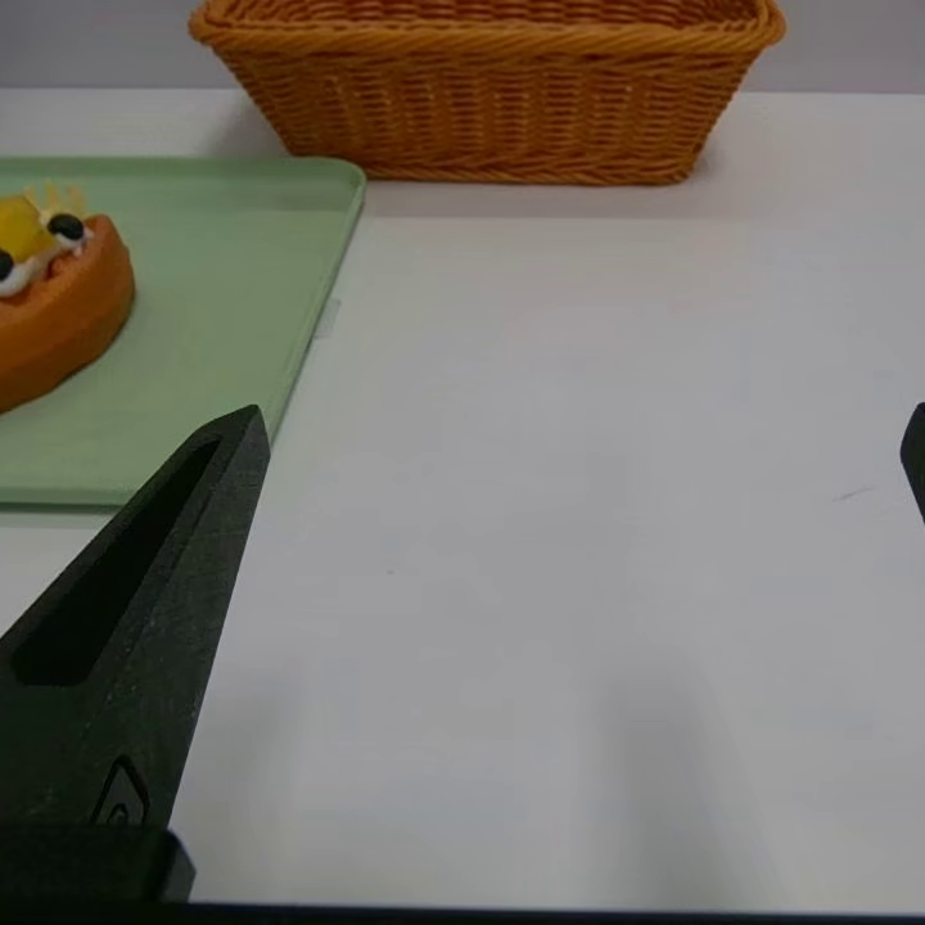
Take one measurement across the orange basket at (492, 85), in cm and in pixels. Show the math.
Actual span ≈ 24.4 cm
Opposite edges: (247, 93), (735, 93)
Span in the image = 735 - 247 = 488 px
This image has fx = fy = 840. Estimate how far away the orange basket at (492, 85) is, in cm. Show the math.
Depth = focal length × actual span / span in the image = 840 × 24.4 / 488 = 42.0 cm
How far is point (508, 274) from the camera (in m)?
0.386
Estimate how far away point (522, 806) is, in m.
0.198
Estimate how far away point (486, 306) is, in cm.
36.6
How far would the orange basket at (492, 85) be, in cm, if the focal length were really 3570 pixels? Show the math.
Depth = focal length × actual span / span in the image = 3570 × 24.4 / 488 = 178.5 cm
